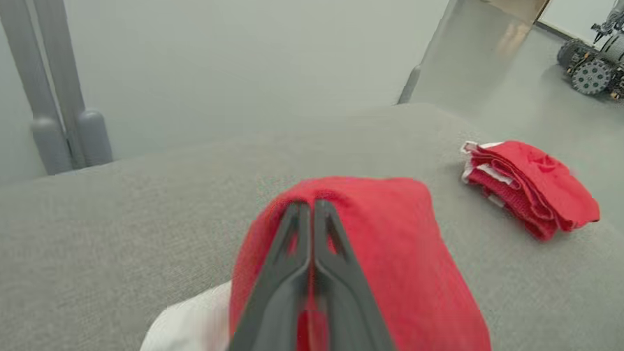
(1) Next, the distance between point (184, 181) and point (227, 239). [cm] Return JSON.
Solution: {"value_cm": 8.6}
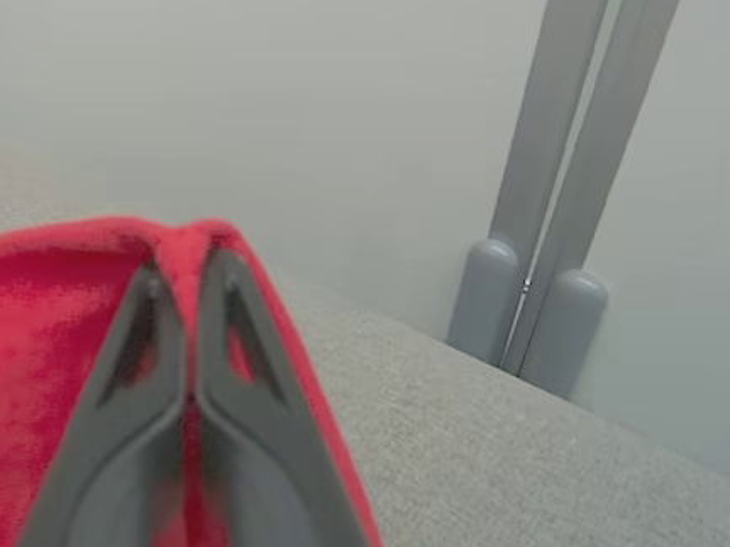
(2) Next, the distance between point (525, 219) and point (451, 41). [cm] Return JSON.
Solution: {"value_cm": 14.8}
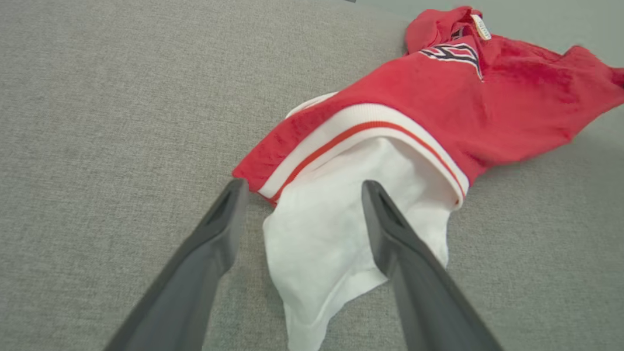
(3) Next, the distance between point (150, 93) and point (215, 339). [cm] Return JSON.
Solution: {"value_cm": 16.5}
